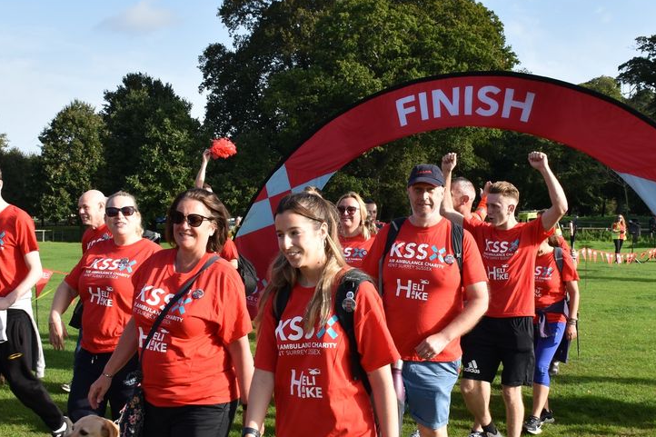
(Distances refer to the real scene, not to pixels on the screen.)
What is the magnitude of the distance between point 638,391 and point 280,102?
28.3 metres

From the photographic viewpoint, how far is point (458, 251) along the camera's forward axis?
4.20m

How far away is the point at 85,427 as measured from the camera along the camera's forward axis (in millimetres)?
3949

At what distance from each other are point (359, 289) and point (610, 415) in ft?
16.6

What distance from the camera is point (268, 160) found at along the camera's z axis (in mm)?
37081

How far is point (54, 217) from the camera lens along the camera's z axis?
52.0m

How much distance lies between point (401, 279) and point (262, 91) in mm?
38639

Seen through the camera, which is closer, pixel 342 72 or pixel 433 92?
pixel 433 92

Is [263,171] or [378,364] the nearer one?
[378,364]

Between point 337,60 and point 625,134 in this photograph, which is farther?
point 337,60

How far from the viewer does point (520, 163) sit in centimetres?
4812

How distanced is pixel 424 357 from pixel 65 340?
861cm

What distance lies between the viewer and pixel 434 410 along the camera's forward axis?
13.7 ft

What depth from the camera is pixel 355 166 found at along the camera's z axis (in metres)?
35.8

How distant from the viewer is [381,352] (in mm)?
2684

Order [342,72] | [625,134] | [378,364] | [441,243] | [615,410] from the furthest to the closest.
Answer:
[342,72] > [615,410] > [625,134] > [441,243] > [378,364]

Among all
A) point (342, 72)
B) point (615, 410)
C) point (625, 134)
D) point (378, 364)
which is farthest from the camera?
point (342, 72)

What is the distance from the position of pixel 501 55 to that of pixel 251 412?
39.0 meters

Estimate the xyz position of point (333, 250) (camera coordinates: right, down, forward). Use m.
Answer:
(0.02, 0.13, 2.90)

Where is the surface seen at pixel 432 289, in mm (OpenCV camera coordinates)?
(624, 424, 4222)

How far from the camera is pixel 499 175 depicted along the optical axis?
51.2m

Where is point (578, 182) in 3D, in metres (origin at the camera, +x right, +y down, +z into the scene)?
(18.24, -2.65, 51.18)

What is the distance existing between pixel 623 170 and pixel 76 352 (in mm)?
4441
